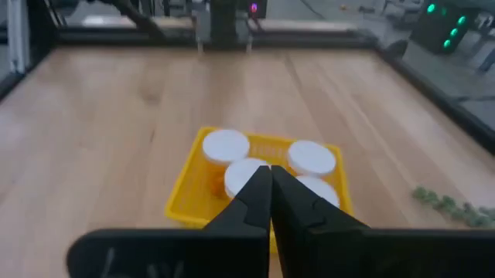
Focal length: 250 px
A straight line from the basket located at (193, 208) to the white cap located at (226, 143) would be 6.8 centimeters long.
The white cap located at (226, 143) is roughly 4.4 centimeters across.
